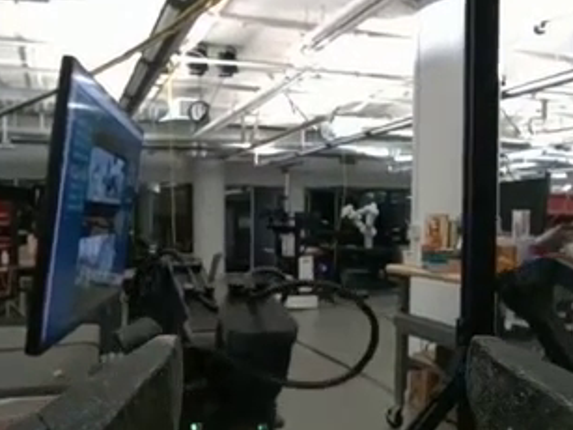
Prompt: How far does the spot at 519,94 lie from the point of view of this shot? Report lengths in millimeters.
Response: About 5003 mm.

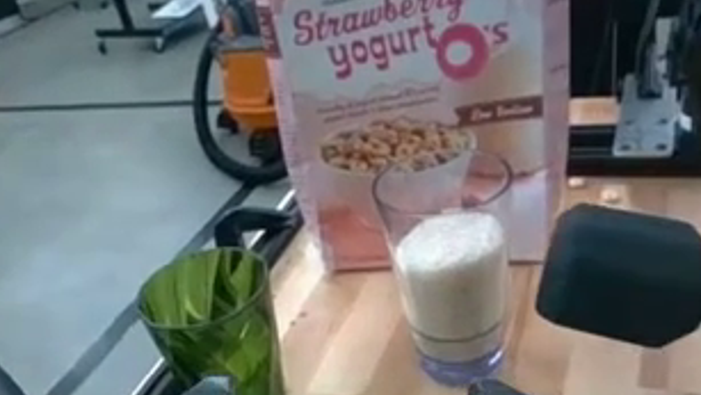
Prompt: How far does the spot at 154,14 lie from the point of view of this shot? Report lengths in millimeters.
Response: About 4856 mm.

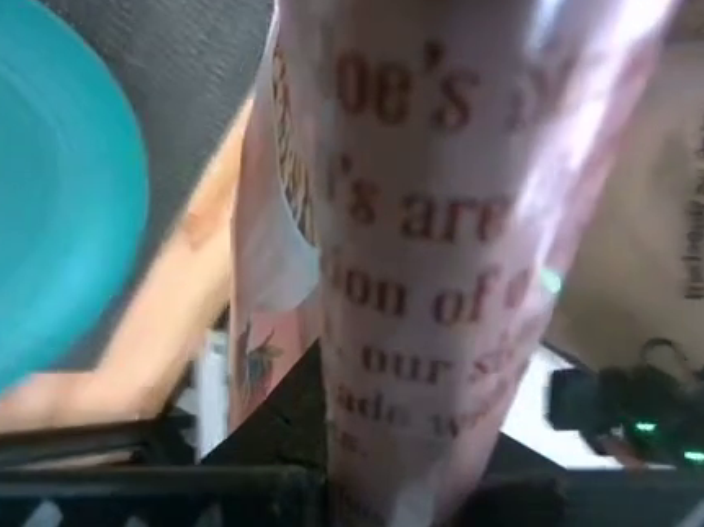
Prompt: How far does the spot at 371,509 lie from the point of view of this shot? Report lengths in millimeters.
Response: About 61 mm.

